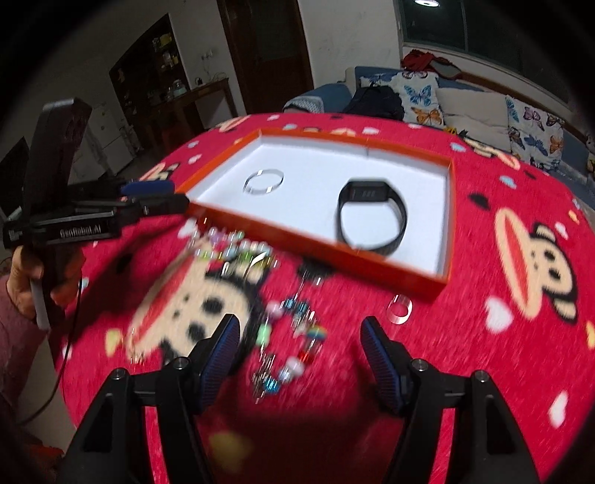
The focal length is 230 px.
The orange-rimmed white tray seen at column 319, row 250 sits 17.3 cm from the camera.
Of the point at column 228, row 83 and the point at column 122, row 195, nearest the camera position is the point at column 122, row 195.
Weighing the point at column 345, row 196 against the dark wooden cabinet seen at column 198, row 94 for camera distance, the nearer is the point at column 345, row 196.
Measured from the camera, the point at column 306, row 203 is 23.7 cm away.
The camera depth at the point at column 368, row 201 is 22.0 cm.
The point at column 321, row 193 sits 24.4 cm from the camera.
The camera sees the point at column 181, row 255 at a depth of 22.0 cm.
